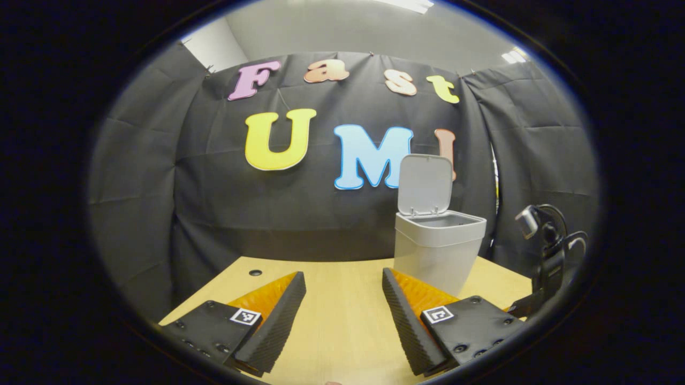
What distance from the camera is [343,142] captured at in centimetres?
71.8

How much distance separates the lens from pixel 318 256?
76.7 centimetres

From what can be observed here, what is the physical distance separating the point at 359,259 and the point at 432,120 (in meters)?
0.90

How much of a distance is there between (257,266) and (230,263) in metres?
0.24

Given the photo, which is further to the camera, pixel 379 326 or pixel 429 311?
pixel 379 326

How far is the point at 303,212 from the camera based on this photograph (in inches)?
29.12

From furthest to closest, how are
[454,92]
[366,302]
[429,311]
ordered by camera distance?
[454,92] → [366,302] → [429,311]

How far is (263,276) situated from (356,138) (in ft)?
2.55

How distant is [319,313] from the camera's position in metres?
0.38

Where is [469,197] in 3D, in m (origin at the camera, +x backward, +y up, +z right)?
(-0.761, 0.012, 0.707)

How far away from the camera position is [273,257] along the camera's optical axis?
74.3 centimetres

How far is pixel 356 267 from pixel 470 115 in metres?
1.13

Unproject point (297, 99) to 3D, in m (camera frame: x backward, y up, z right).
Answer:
(-0.689, 0.555, -0.218)

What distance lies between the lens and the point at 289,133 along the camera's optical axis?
0.71 m

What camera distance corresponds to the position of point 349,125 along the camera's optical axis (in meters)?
0.71

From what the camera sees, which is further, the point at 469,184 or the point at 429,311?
the point at 469,184

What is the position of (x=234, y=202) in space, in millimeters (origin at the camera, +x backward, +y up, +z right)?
(-698, -19, -506)

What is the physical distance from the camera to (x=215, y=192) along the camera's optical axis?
68.0cm

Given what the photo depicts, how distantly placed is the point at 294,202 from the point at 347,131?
17.11 inches

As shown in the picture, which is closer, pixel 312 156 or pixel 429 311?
pixel 429 311

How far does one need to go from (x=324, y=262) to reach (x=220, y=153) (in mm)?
797

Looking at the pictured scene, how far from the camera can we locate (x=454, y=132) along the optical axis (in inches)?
29.22

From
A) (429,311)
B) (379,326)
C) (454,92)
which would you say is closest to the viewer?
(429,311)
